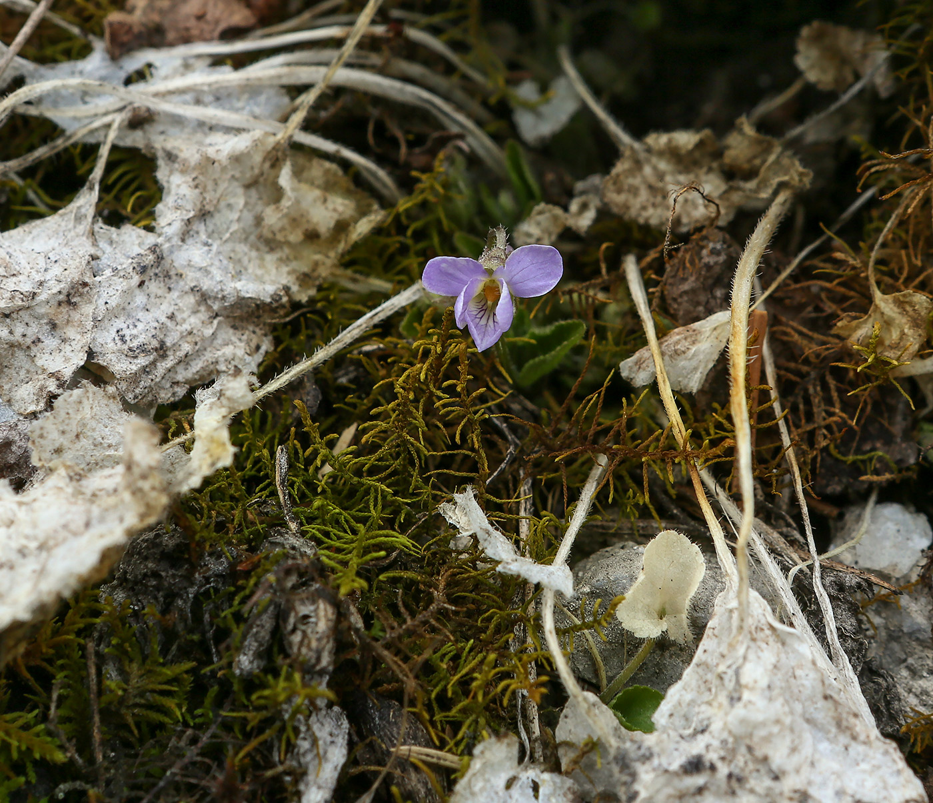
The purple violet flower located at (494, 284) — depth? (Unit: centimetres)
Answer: Maybe 11.0 centimetres.
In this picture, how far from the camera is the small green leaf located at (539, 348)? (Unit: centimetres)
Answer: Somewhere near 12.0 centimetres.
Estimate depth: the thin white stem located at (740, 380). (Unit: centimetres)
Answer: 9.7 centimetres.
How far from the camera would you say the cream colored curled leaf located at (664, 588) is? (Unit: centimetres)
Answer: Somewhere near 9.9 centimetres.
